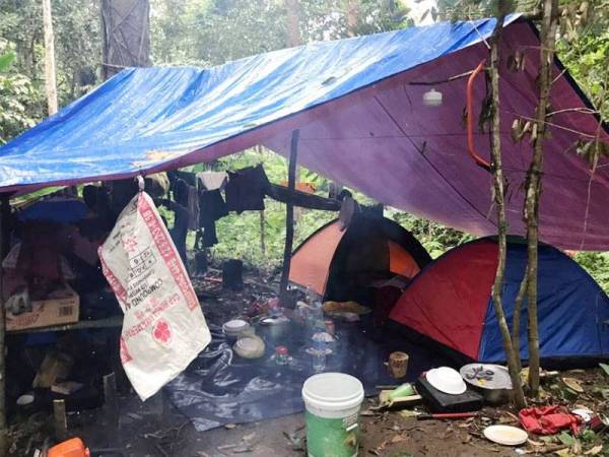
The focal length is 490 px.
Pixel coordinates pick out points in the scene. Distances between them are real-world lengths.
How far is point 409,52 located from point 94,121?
9.95 feet

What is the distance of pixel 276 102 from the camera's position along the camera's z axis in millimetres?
3535

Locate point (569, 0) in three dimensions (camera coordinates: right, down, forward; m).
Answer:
(1.81, -1.56, 3.33)

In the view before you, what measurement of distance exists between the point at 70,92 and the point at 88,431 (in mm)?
12613

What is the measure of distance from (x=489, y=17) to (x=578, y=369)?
312cm

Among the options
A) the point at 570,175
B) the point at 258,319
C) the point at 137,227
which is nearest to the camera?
the point at 137,227

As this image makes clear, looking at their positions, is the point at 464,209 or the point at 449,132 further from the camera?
the point at 464,209

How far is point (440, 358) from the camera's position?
4547 millimetres

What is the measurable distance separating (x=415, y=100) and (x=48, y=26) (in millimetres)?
10534

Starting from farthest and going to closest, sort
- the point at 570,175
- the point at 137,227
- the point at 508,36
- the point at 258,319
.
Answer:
the point at 258,319
the point at 570,175
the point at 508,36
the point at 137,227

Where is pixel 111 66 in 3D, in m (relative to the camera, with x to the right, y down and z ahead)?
(-2.28, -1.91, 5.75)

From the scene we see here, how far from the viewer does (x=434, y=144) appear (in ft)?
15.5

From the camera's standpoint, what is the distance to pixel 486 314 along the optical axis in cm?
417

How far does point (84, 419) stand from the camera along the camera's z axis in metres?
3.59

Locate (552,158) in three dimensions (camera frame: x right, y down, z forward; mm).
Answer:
(2152, -603, 4223)

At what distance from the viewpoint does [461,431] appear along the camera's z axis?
134 inches

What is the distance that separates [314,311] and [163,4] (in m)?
14.8

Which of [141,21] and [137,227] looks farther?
[141,21]

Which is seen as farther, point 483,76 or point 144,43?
point 144,43

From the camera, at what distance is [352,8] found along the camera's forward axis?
10.7 m

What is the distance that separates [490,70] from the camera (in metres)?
3.14

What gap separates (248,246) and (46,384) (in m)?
6.14

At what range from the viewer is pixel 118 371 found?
396cm
